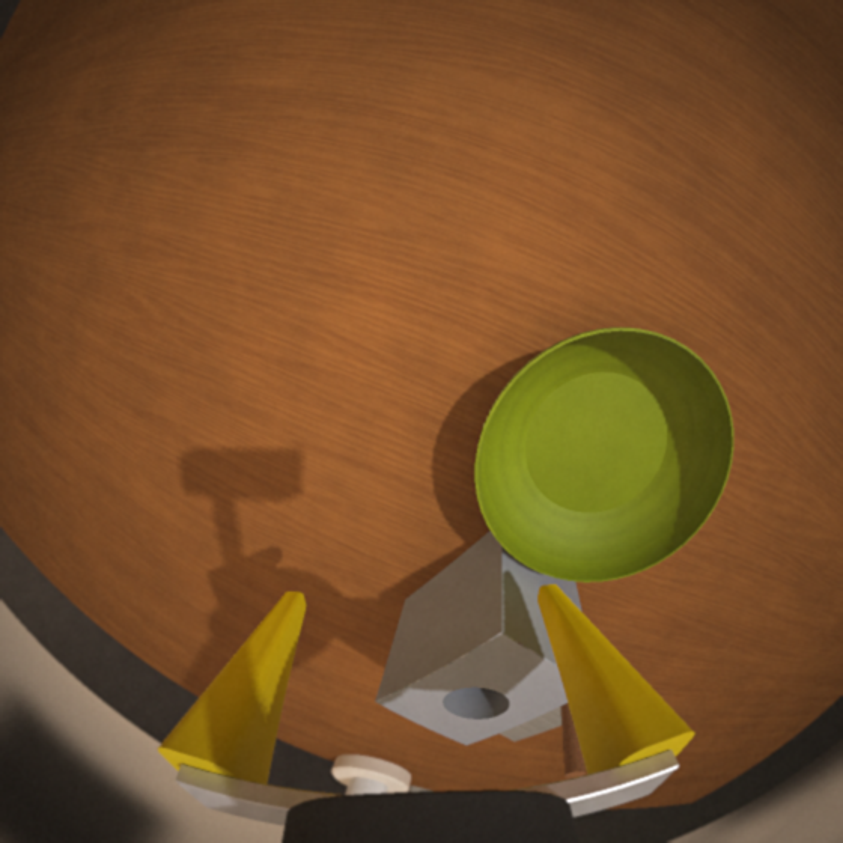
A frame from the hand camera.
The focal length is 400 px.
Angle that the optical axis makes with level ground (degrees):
69
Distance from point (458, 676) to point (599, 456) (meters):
0.115
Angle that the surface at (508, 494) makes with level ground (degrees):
41
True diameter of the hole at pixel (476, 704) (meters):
0.030
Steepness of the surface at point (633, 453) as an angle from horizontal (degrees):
0
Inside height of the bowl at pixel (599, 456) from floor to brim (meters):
0.027
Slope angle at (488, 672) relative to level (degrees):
0
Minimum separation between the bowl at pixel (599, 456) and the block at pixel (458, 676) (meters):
0.004
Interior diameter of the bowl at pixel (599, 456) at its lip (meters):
0.112
